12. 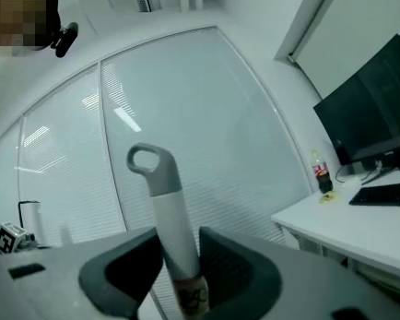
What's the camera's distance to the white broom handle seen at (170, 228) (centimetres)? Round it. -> Roughly 8 cm.
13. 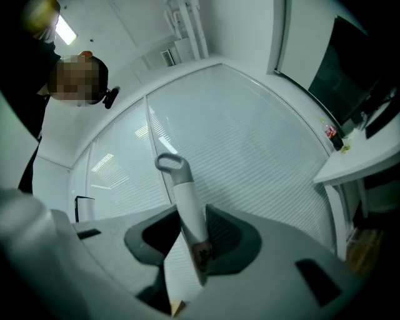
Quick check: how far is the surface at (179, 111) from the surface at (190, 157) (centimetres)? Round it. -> Roughly 45 cm.
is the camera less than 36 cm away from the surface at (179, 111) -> No.
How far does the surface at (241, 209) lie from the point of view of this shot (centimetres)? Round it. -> Roughly 43 cm.
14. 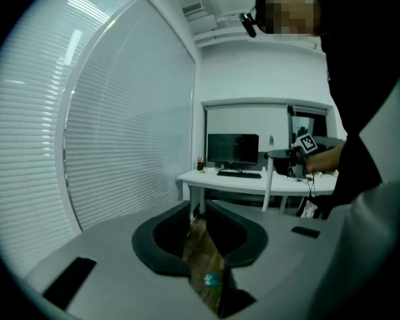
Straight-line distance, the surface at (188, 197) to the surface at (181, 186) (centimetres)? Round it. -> Roughly 16 cm.
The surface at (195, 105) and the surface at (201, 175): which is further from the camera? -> The surface at (195, 105).
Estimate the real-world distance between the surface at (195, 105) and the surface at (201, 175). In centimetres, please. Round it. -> Roughly 93 cm.
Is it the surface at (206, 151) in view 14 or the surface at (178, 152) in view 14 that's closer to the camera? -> The surface at (178, 152) in view 14.
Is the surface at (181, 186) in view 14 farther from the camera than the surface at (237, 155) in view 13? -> Yes.
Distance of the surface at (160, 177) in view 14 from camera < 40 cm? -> No.
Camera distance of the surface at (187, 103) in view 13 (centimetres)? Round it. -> Roughly 77 cm.
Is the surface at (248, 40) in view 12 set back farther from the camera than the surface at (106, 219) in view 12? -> Yes.
